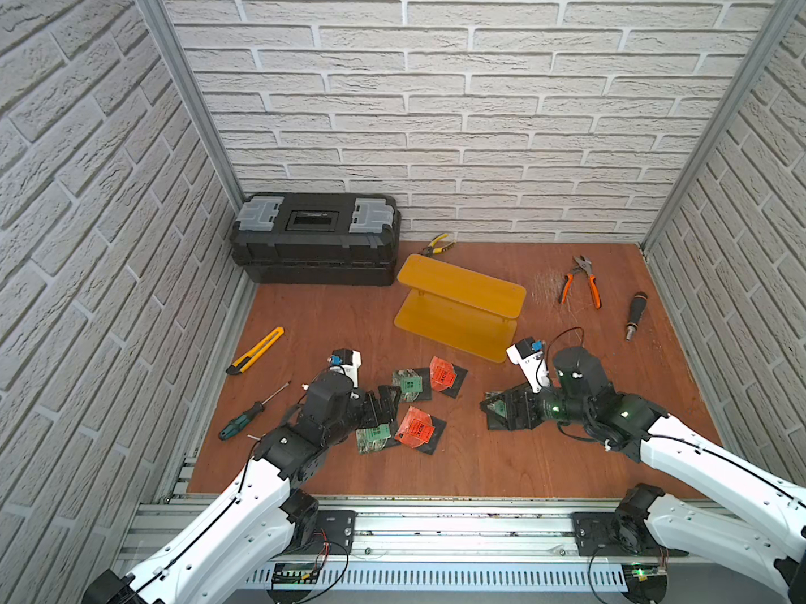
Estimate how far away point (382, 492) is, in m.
0.820
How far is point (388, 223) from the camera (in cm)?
103.0
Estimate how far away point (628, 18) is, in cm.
80.4
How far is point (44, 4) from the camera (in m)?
0.566
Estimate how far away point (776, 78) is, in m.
0.814
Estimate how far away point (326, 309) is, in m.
1.087
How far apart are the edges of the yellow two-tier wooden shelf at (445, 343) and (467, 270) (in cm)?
19.3
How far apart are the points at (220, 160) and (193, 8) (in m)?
0.331
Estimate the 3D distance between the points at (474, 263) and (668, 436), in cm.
72.6
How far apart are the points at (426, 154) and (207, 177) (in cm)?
54.0
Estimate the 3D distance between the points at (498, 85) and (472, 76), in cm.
6.2
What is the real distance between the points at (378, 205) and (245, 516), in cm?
75.4
